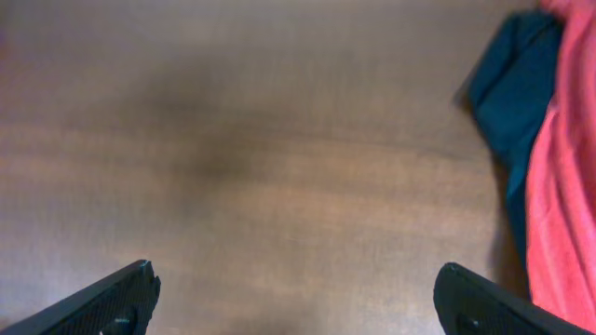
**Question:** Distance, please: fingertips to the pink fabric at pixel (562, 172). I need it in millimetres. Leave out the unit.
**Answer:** 362

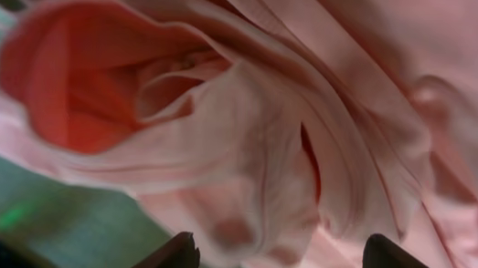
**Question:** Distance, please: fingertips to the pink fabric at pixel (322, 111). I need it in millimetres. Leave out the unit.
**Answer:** 52

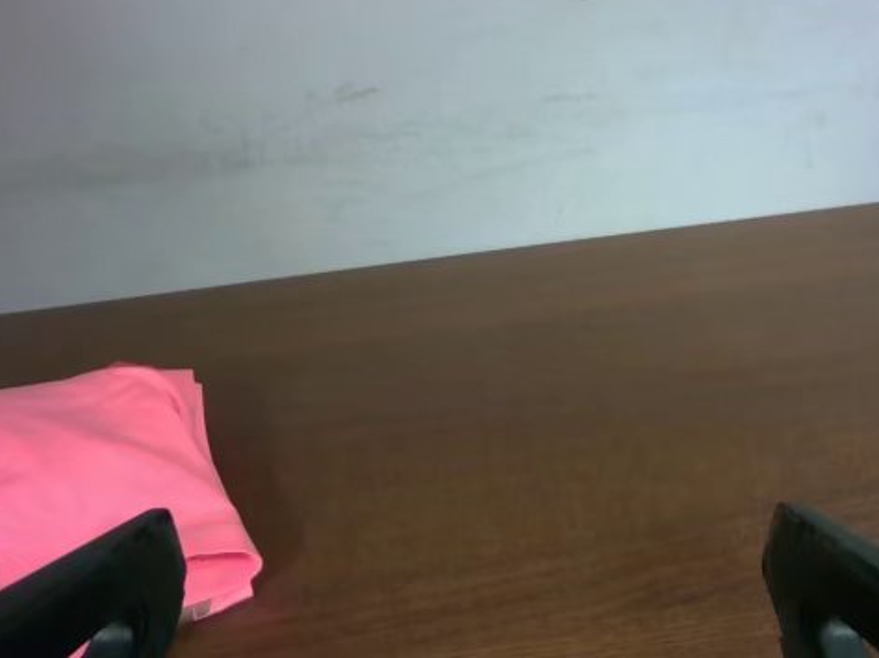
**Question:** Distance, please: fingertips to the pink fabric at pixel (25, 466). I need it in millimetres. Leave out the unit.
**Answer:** 274

